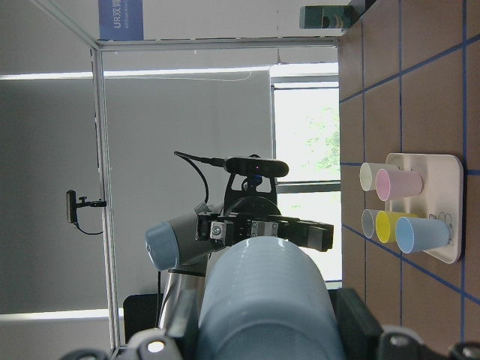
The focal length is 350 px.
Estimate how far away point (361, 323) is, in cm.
12.1
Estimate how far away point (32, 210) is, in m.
2.395
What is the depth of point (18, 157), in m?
2.356
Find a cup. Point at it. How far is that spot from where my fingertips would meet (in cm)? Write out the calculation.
Where the fingertips would meet: pixel (267, 308), depth ≈ 16.0 cm
Cup: pixel (417, 234), depth ≈ 68.7 cm
Ahead = object depth − fingertip depth = 68.7 − 16.0 = 52.7 cm
Right of the fingertips ≈ 33.2 cm
Down from the fingertips ≈ 5.2 cm
Total distance = √(ahead² + right² + down²) = √(52.7² + 33.2² + 5.2²) = 62.5 cm
